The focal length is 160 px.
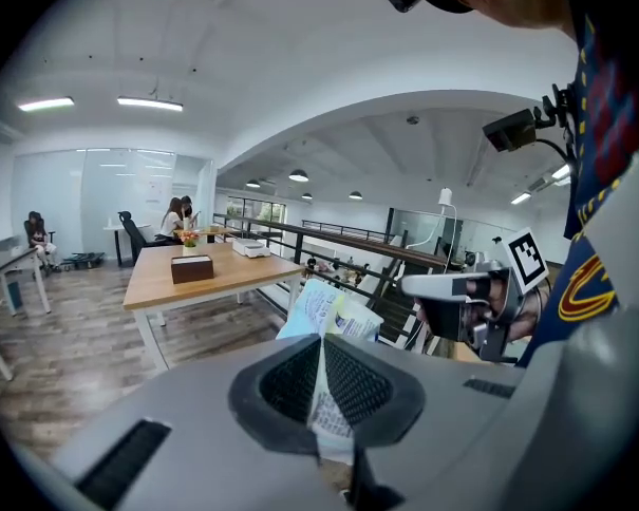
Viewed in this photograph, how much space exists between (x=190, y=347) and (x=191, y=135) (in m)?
4.225

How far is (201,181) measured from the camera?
3.294m

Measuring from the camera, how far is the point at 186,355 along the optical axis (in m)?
0.941

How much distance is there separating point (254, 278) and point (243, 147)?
2.859 metres

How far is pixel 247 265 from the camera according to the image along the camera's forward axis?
0.980m

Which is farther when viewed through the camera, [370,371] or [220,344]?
[220,344]

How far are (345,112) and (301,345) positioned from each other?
178.6 cm

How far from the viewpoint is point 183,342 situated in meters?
1.042

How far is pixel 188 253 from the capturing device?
2.963 feet

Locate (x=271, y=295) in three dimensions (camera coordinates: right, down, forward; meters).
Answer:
(-0.608, 0.506, 1.951)

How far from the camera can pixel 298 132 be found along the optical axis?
1.696 m

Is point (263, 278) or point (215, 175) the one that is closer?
point (263, 278)

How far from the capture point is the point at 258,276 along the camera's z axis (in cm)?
84.2

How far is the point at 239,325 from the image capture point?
1.424 m

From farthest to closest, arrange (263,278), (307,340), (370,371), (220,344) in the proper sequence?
(220,344) > (263,278) > (307,340) > (370,371)

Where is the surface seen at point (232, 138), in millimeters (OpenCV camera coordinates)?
(-1914, -2599, 2820)

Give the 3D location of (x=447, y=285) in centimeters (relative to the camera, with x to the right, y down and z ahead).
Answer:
(13.6, 3.2, 14.1)

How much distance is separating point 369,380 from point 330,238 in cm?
132.2

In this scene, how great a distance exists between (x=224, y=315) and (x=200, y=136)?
3.993 m

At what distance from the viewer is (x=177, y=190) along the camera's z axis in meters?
2.879

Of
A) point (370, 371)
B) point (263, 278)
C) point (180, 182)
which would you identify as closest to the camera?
point (370, 371)

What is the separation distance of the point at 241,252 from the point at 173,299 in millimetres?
725

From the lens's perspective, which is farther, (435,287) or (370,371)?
(435,287)
